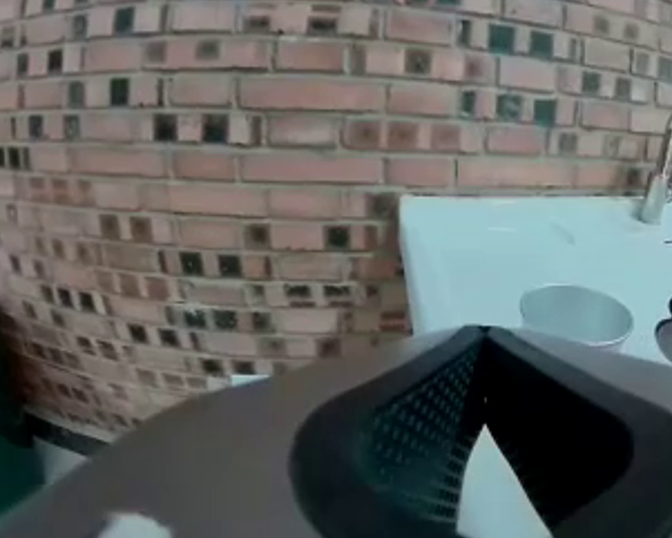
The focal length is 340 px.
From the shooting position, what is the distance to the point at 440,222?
1.720 feet

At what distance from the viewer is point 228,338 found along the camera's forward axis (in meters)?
0.74

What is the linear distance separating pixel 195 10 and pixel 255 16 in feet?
0.36

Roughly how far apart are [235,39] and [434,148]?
37.6 cm

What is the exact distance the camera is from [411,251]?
0.44 metres

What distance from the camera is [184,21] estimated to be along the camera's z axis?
486 mm

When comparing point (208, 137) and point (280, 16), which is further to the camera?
point (208, 137)

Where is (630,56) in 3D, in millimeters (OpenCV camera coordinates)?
(532, -382, 374)

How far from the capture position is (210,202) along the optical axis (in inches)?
24.26

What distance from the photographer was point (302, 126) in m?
0.54

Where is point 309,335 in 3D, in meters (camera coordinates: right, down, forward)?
(-0.054, 0.130, 0.718)

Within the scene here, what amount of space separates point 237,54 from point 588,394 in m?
0.61

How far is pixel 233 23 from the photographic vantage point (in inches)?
18.76

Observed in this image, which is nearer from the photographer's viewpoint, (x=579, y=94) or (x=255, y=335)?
(x=579, y=94)

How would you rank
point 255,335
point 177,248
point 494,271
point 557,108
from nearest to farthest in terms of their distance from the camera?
point 494,271, point 557,108, point 177,248, point 255,335

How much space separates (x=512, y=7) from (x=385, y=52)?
0.24 metres

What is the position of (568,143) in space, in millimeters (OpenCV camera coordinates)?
(411, -213, 478)

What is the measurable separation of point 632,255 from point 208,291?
758mm

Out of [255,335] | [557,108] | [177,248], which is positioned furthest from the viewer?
[255,335]

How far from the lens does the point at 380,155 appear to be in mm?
538

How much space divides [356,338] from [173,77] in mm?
571

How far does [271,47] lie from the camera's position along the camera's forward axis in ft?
1.59
